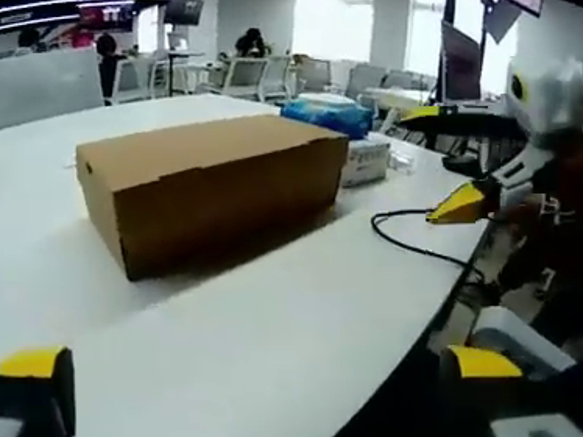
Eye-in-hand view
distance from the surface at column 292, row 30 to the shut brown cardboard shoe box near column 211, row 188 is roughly 5.840 m
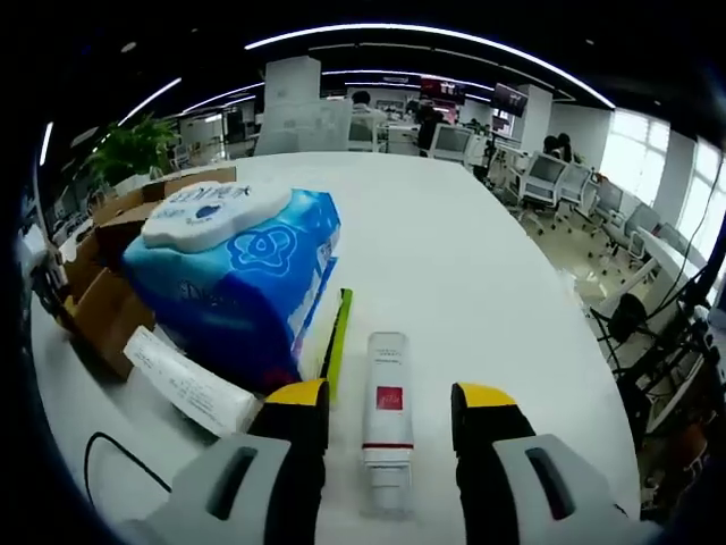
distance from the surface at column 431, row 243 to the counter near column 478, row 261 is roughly 0.071 m
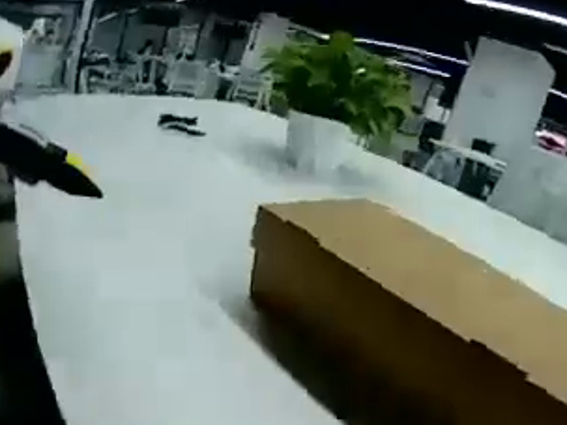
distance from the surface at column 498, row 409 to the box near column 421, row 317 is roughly 0.077 m
